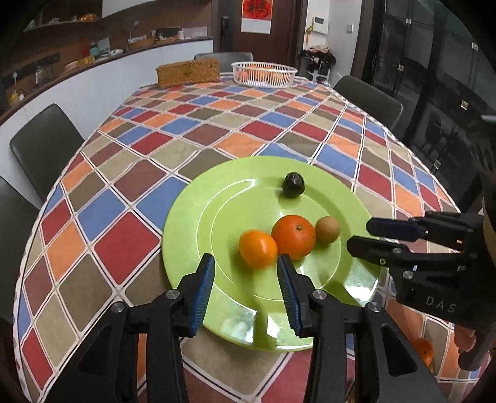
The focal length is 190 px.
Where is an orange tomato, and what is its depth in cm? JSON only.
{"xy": [293, 234], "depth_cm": 15.3}
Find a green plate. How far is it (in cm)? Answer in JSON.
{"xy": [236, 197], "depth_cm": 21.3}
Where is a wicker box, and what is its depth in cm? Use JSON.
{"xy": [204, 70], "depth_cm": 58.4}
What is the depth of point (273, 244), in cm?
15.0
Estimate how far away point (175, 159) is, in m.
0.270
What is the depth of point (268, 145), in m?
0.301
